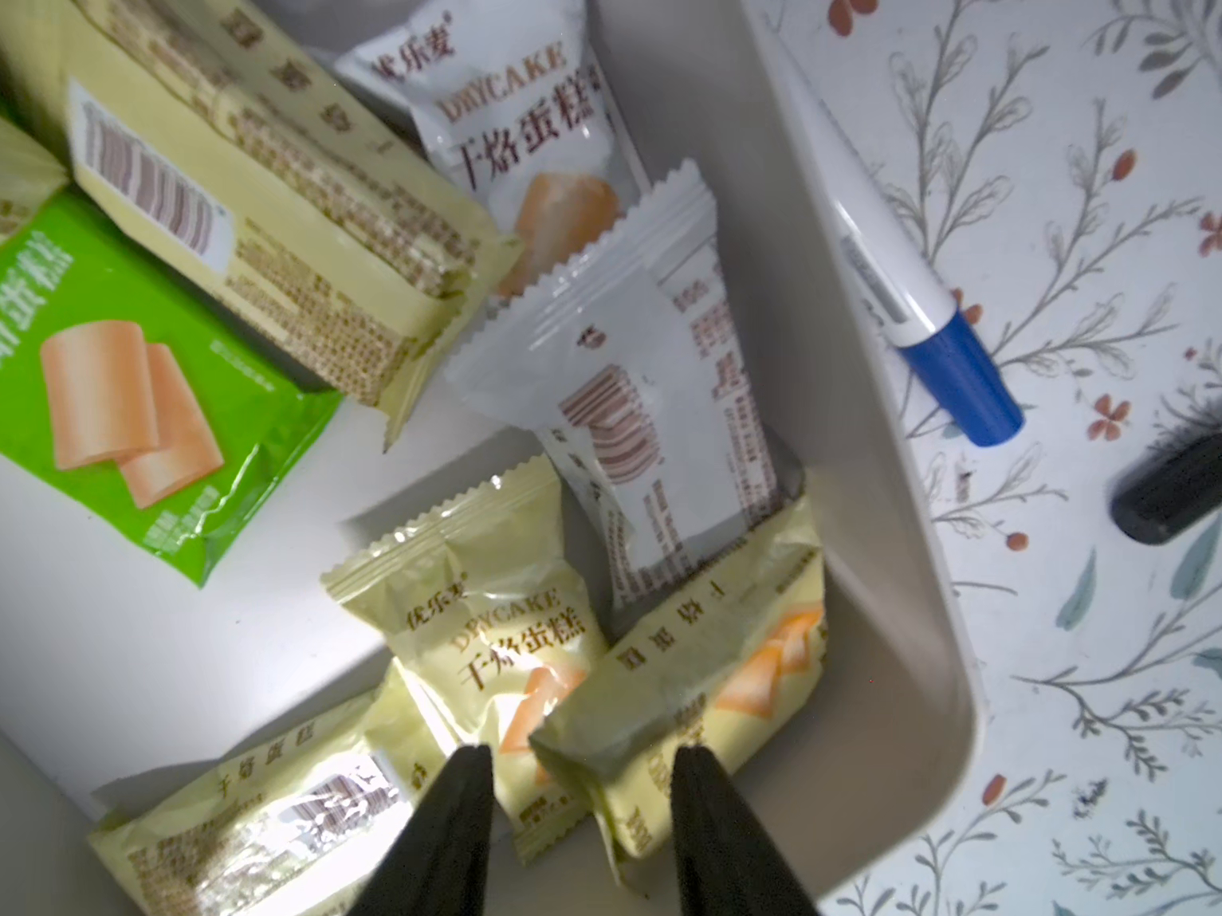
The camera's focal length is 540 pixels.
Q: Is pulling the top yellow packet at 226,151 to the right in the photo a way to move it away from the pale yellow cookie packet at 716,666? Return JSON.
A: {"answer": "no"}
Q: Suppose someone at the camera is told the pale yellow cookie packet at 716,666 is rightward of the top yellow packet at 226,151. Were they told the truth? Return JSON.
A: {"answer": "yes"}
